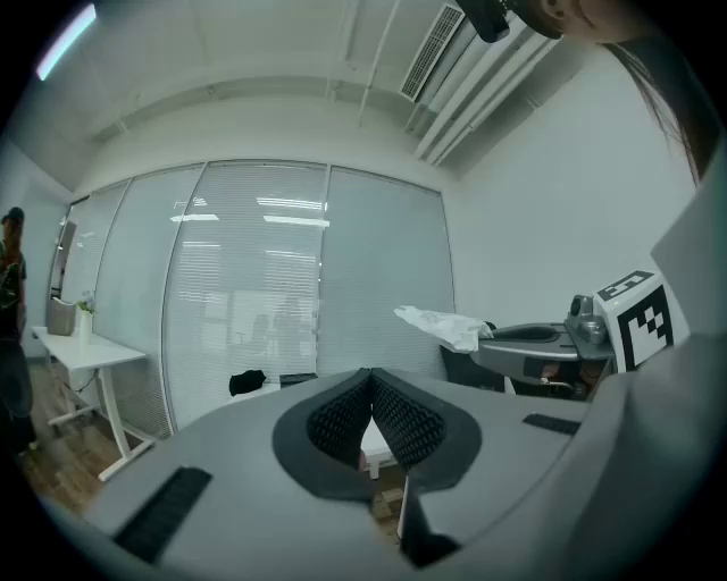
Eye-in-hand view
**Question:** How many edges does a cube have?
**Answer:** A cube has 12 edges.

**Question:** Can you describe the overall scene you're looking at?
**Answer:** I'm in a white-walled office room with a long glass partition fitted with blinds, and pipes and a vent overhead. A white table with a flower vase stands to the left, where a person in dark clothes is also visible. My gripper's jaws are in the foreground, with another gripper to the right and part of a person's face at the upper right.

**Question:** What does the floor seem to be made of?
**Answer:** Wood or wood-look planks

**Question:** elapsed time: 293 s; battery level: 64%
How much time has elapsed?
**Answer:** 293 seconds have elapsed.

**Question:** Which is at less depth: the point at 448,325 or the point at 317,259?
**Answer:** point at 448,325

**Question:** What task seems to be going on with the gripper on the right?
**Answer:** Holding a crumpled white, plastic-like item

